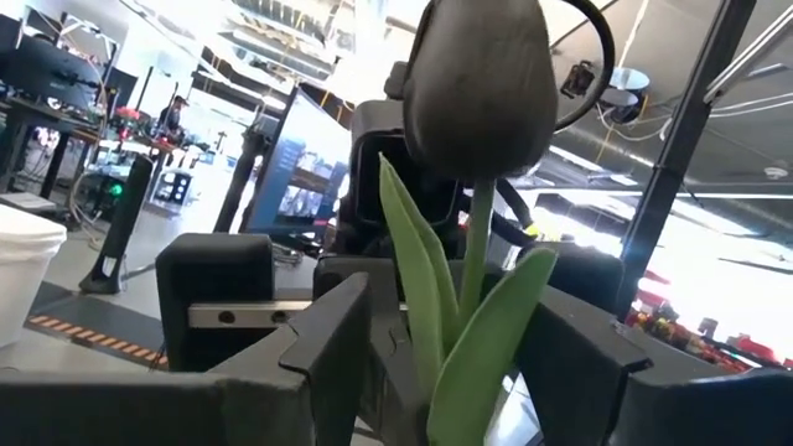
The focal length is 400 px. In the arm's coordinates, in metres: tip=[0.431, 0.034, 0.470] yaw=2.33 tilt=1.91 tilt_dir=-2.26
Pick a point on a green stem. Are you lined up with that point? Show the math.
Green stem: at (480, 212)
Spot straight below the gripper: (402, 393)
Error right in the image: about -0.001 m
Error up in the image: about -0.025 m, after correcting for the viewing angle (in raw pixels, the point is above the landing spot)
Image right, in the arm's axes = (cos(yaw), sin(yaw)) = (cos(2.33), sin(2.33)) = (-0.688, 0.725)
Image up, in the arm's axes = (-sin(yaw), cos(yaw)) = (-0.725, -0.688)
Move = error right * image right + error up * image up = -0.001 * (-0.688, 0.725) + (-0.025) * (-0.725, -0.688) = (0.019, 0.016) m
Goal = tip + move = (0.431, 0.034) + (0.019, 0.016) = (0.450, 0.050) m
Distance to move = sqrt(0.019^2 + 0.016^2) = 0.025 m
Lined up (within 0.02 m)? 0.025 >= 0.02, so no
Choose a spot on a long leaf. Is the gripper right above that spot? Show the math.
Long leaf: at (483, 353)
Spot straight below the gripper: (402, 393)
Error right in the image: about 0.009 m
Error up in the image: about -0.027 m, after correcting for the viewing angle (in raw pixels, the point is above the landing spot)
Image right, in the arm's axes = (cos(yaw), sin(yaw)) = (cos(2.33), sin(2.33)) = (-0.688, 0.725)
Image up, in the arm's axes = (-sin(yaw), cos(yaw)) = (-0.725, -0.688)
Move = error right * image right + error up * image up = 0.009 * (-0.688, 0.725) + (-0.027) * (-0.725, -0.688) = (0.013, 0.025) m
Goal = tip + move = (0.431, 0.034) + (0.013, 0.025) = (0.444, 0.059) m
Distance to move = sqrt(0.013^2 + 0.025^2) = 0.028 m
Lined up (within 0.02 m)? 0.028 >= 0.02, so no
